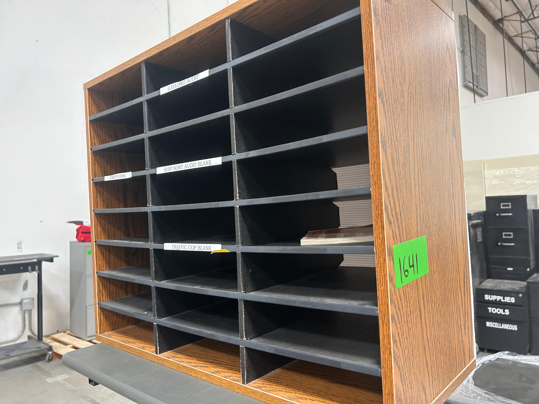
farther from viewpoint the green tag on wood vs the black shelf divider at (269, 330) - the black shelf divider
the wooden side panel with grain at (112, 221) depth value - 1.227 m
direct distance the wooden side panel with grain at (112, 221)–the black shelf divider at (269, 330) - 0.554 m
object length the black vertical divider at (249, 309) - 0.602 m
Euclidean distance the black vertical divider at (249, 309) to the green tag on wood at (410, 260) - 0.282 m
est. length of the wooden side panel with grain at (112, 221) - 0.572 m
